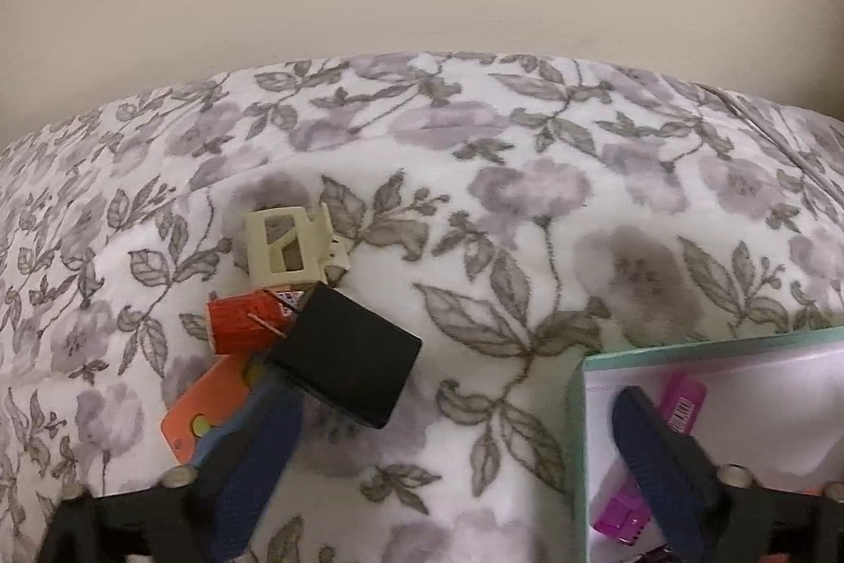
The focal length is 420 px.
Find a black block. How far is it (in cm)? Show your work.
Location: (347, 354)
Endpoints: (292, 324), (403, 389)
Apparent span = √((403 - 292)² + (389 - 324)²) = 129 px
True span ≈ 4.9 cm
Distance from the camera = focal length × true span / apparent span = 420 × 4.9 / 129 = 16.0 cm
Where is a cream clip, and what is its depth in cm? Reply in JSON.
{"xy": [285, 251], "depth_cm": 19.3}
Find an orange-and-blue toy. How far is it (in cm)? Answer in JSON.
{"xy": [210, 408], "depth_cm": 15.7}
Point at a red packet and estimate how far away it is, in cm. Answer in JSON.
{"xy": [248, 330], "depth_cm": 15.6}
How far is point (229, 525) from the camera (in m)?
0.066
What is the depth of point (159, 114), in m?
0.316
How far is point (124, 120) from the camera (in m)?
0.325
